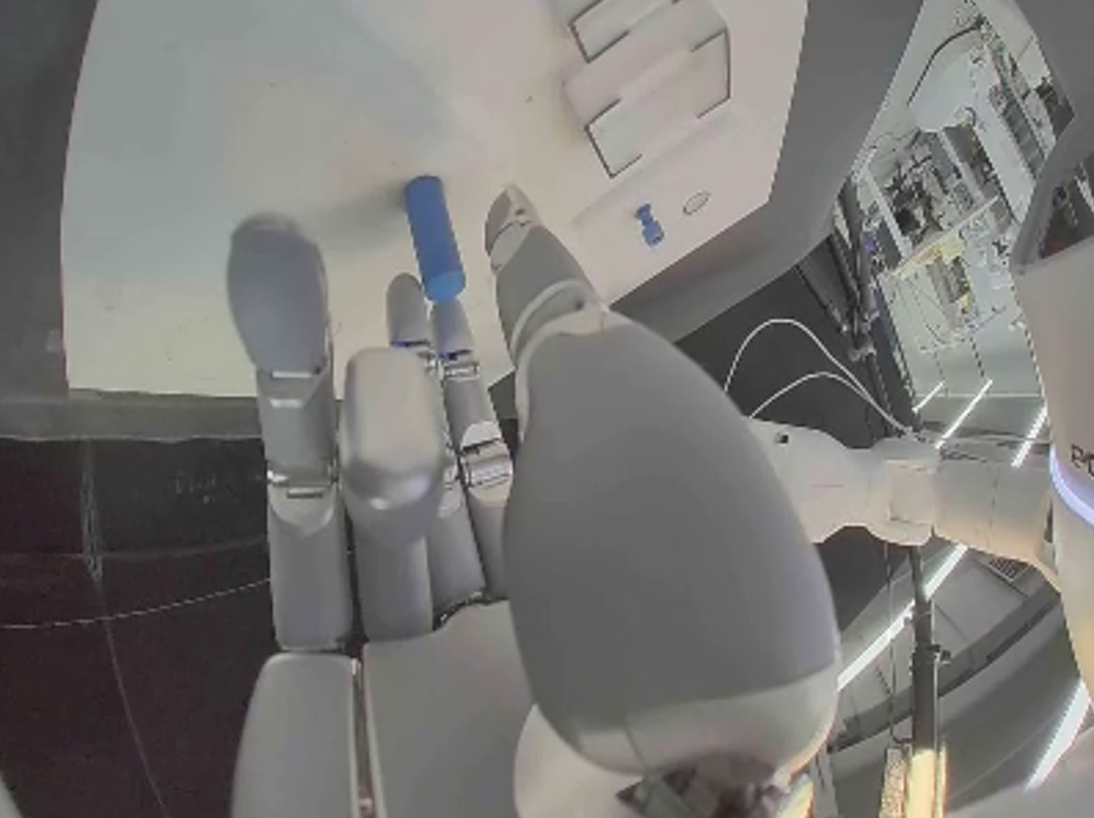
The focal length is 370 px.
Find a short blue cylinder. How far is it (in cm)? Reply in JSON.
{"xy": [431, 232], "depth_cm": 13.2}
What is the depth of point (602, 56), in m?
0.117
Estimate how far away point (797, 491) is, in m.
0.328
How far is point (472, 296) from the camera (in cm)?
24.5
